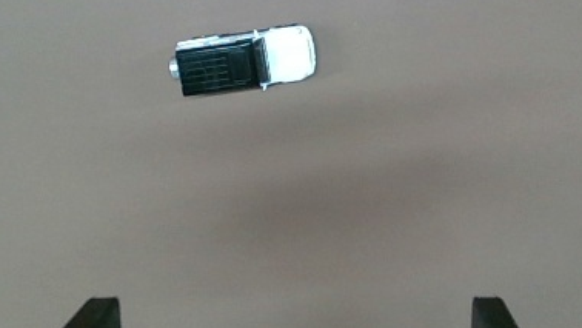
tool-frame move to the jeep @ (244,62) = Left: 0.073 meters, up: 0.048 meters, forward: 0.381 meters
